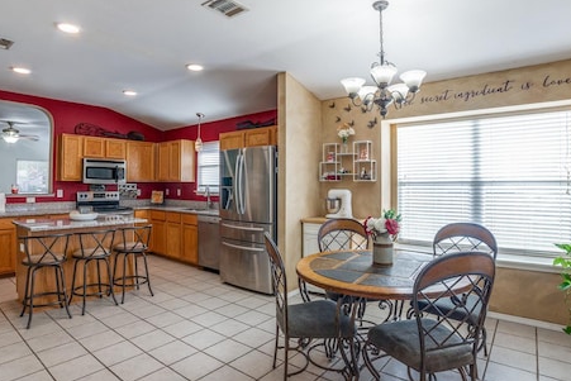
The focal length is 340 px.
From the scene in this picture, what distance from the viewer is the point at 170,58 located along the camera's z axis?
3.83 m

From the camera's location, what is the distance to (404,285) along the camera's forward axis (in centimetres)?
206

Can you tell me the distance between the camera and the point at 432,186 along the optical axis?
4155 millimetres

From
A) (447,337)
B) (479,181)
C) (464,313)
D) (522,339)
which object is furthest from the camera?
(479,181)

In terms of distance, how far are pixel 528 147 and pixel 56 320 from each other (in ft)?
16.5

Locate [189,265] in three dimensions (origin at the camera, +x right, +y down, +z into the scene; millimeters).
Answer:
(-1606, 1229, 5711)

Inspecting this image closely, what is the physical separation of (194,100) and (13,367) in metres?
3.92

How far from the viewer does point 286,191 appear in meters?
4.12

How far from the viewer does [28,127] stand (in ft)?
26.8

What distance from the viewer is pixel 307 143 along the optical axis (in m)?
4.46

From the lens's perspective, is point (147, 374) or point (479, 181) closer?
point (147, 374)

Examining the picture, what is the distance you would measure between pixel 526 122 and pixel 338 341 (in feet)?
9.90

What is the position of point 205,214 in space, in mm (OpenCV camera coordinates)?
(-1252, 366, 5351)

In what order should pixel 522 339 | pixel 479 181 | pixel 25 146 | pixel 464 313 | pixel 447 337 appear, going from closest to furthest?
1. pixel 447 337
2. pixel 464 313
3. pixel 522 339
4. pixel 479 181
5. pixel 25 146

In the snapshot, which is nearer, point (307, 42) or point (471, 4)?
point (471, 4)

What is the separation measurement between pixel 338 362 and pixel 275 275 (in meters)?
0.91

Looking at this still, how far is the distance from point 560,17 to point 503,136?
1289 mm

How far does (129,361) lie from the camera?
2.62 m

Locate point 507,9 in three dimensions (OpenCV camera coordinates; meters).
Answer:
(1.68, -1.38, 2.63)

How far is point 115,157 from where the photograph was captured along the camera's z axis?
6158mm

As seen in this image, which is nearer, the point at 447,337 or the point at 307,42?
the point at 447,337

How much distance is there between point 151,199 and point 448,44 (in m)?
5.95

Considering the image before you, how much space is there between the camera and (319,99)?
184 inches
